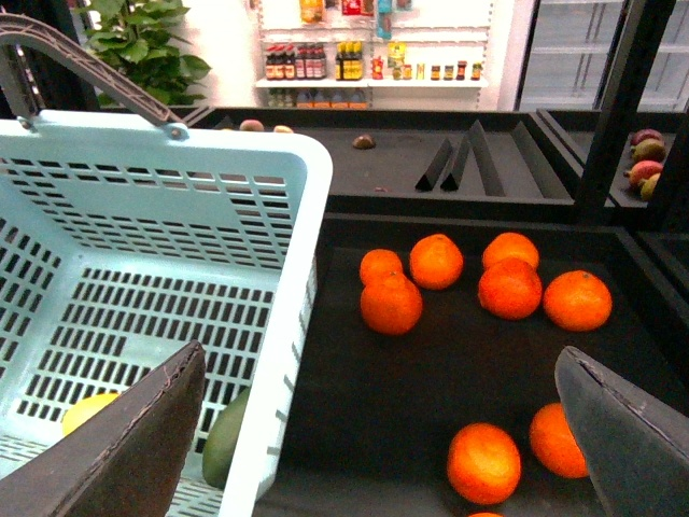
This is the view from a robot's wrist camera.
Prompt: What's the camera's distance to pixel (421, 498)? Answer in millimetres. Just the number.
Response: 476

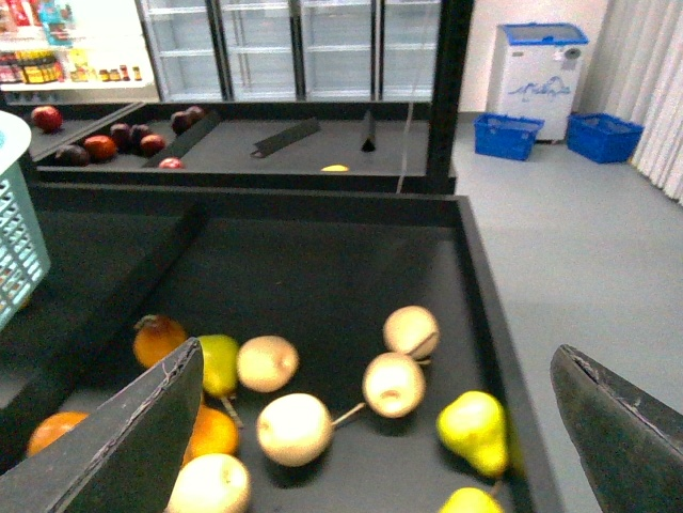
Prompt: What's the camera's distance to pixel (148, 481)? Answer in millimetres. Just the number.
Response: 77

